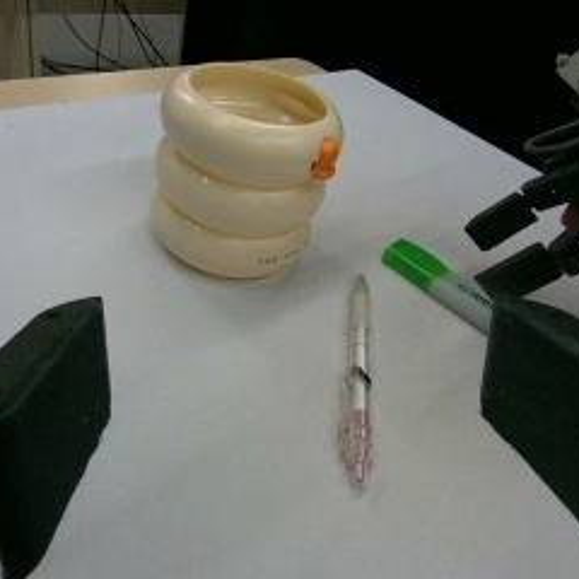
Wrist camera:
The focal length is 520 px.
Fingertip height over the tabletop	12.9cm.
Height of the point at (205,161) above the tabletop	7.4cm.
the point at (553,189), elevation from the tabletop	8.2cm.
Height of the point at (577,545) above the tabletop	0.0cm.
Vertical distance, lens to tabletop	20.4cm.
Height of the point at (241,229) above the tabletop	4.1cm.
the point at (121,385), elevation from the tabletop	0.0cm.
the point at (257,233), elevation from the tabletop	4.0cm.
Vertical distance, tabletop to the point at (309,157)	8.8cm.
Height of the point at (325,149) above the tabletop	9.2cm.
